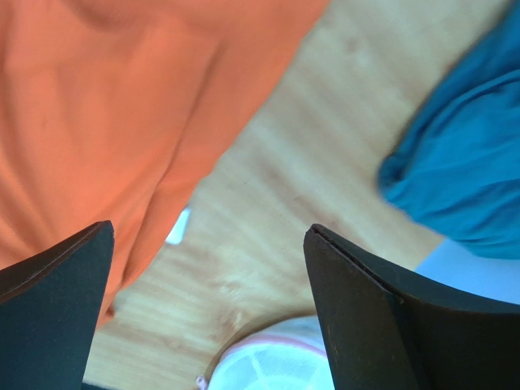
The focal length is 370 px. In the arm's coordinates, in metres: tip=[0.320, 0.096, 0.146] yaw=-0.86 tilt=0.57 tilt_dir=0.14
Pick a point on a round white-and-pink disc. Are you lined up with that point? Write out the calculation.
Round white-and-pink disc: at (276, 364)
Going straight down, the gripper lands at: (149, 144)
Gap right in the image ≈ 0.103 m
Gap up in the image ≈ -0.224 m
Image right, in the arm's axes = (cos(yaw), sin(yaw)) = (cos(-0.86), sin(-0.86)) = (0.652, -0.758)
Image up, in the arm's axes = (-sin(yaw), cos(yaw)) = (0.758, 0.652)
Move = gap right · image right + gap up · image up = 0.103 · (0.652, -0.758) + (-0.224) · (0.758, 0.652) = (-0.103, -0.224) m
Goal = tip + move = (0.320, 0.096) + (-0.103, -0.224) = (0.217, -0.128) m
Distance to move = √((-0.103)² + (-0.224)²) = 0.247 m
Lined up (within 0.02 m)? 0.247 ≥ 0.02, so no
